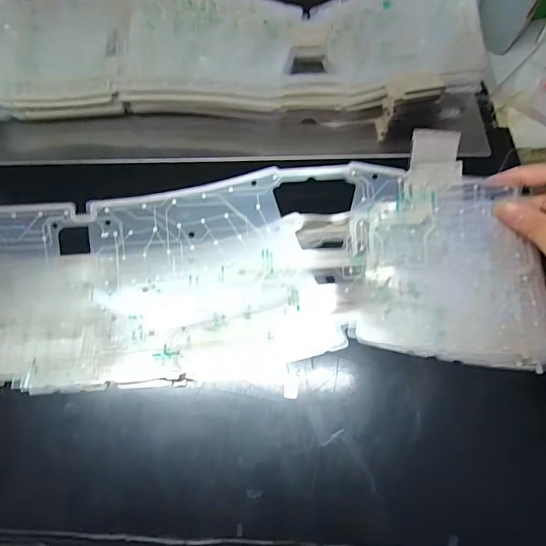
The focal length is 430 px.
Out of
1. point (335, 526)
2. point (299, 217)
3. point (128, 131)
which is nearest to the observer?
point (335, 526)

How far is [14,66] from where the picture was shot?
39.1 cm

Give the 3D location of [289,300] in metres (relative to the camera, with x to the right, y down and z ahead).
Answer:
(0.013, 0.021, 0.325)

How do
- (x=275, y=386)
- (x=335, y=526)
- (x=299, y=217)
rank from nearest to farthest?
(x=335, y=526), (x=275, y=386), (x=299, y=217)

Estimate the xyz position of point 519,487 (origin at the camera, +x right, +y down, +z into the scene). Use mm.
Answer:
(160, 139, 276)

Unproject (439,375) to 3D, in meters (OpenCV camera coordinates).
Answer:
(0.119, 0.073, 0.304)

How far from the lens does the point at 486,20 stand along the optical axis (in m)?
0.413

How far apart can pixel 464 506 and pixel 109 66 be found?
0.444 m

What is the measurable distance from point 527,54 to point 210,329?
414 mm

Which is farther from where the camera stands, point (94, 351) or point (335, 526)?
point (94, 351)

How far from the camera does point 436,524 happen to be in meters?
0.268

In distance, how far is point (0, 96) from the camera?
384 millimetres

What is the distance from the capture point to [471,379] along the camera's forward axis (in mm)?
303

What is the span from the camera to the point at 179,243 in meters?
0.327

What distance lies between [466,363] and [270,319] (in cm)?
14.5

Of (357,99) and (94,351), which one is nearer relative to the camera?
(94,351)

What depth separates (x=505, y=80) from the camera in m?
0.413

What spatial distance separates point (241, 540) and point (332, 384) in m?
0.112

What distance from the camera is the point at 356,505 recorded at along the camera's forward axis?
0.891ft

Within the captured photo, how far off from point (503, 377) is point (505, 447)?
0.046 m

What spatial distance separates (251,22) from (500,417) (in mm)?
393

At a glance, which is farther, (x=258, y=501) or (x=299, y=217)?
(x=299, y=217)

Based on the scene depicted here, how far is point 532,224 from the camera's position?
0.294 m
